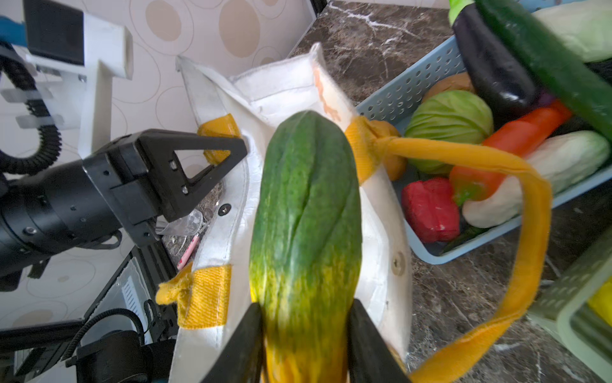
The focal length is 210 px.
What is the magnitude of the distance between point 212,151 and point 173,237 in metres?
0.414

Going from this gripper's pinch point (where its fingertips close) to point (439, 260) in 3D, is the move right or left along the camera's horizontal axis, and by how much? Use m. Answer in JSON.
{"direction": "right", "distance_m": 0.130}

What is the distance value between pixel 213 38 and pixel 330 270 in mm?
558

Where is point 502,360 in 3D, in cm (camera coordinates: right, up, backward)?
(20.8, -16.9, -22.6)

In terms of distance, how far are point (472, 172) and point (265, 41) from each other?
0.552 m

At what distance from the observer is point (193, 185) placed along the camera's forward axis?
0.190 m

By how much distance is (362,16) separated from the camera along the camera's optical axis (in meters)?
0.479

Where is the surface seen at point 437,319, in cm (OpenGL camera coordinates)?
(16.0, -14.7, -25.9)

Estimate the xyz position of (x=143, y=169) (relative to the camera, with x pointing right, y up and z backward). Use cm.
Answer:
(-11.6, 1.4, -15.3)

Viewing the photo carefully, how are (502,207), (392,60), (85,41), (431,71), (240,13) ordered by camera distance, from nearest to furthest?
(85,41)
(502,207)
(431,71)
(392,60)
(240,13)

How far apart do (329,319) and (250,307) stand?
2.8 cm

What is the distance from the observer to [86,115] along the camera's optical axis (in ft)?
0.475

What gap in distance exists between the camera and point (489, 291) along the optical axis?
9.71 inches

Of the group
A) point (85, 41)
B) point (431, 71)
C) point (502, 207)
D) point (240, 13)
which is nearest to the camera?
point (85, 41)

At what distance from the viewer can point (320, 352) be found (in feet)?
0.239

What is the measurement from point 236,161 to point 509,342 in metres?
0.336

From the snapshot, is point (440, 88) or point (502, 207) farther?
point (440, 88)

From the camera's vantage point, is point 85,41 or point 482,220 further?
point 482,220

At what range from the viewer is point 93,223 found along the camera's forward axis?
0.157 m

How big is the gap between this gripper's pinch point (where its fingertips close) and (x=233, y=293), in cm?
9.6

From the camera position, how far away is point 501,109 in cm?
23.7

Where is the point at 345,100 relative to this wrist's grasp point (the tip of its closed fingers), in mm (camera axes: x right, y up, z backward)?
(30, 112, -65)

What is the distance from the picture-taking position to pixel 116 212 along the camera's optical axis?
147mm

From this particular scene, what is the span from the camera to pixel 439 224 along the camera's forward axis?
0.801 feet

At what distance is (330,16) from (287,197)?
1.988 ft

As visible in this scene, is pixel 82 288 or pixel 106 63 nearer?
pixel 106 63

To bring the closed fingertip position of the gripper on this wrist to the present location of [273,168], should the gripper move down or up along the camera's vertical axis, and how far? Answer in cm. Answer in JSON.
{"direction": "up", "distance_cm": 5.8}
